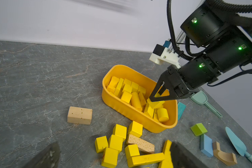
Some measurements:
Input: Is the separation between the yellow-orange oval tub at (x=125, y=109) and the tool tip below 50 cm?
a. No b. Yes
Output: b.
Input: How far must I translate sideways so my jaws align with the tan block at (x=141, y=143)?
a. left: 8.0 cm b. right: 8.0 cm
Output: b.
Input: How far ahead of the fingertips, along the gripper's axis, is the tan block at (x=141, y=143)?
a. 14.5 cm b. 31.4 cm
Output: a.
